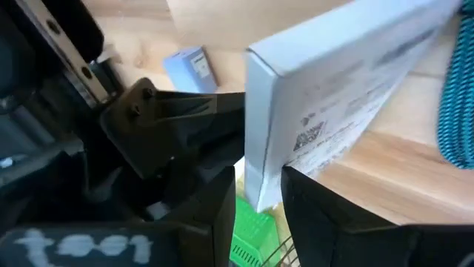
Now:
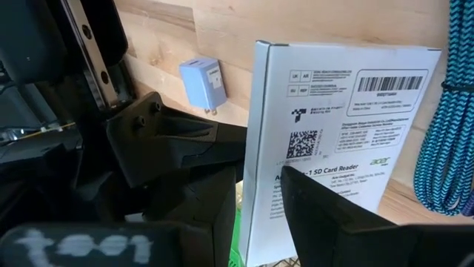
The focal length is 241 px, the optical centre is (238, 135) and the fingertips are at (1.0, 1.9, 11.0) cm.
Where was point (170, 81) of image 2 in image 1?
[158, 79]
